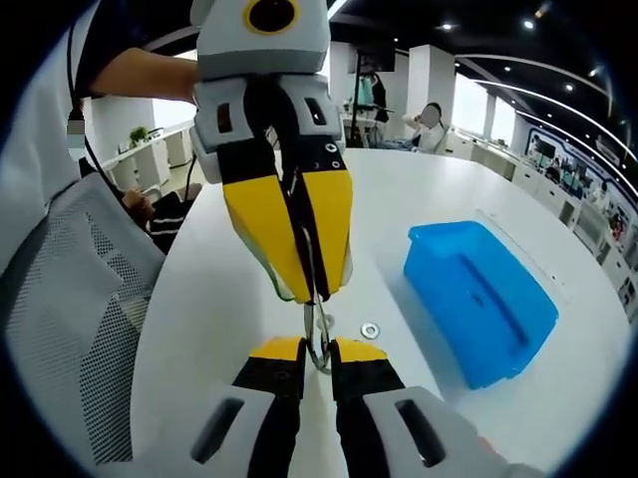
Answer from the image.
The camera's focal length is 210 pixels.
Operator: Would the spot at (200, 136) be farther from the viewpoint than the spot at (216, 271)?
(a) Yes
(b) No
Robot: b
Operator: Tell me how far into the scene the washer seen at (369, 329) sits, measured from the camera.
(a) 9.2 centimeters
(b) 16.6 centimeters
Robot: b
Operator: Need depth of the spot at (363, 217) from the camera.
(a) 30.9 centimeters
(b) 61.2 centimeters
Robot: a
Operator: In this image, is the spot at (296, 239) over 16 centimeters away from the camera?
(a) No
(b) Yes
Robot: a
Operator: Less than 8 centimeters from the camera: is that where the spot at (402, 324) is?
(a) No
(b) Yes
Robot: a
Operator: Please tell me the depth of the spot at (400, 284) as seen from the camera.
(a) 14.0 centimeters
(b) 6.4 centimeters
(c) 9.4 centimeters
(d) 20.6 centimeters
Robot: d
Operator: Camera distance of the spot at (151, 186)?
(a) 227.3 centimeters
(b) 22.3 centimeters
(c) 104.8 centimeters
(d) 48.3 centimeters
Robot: a
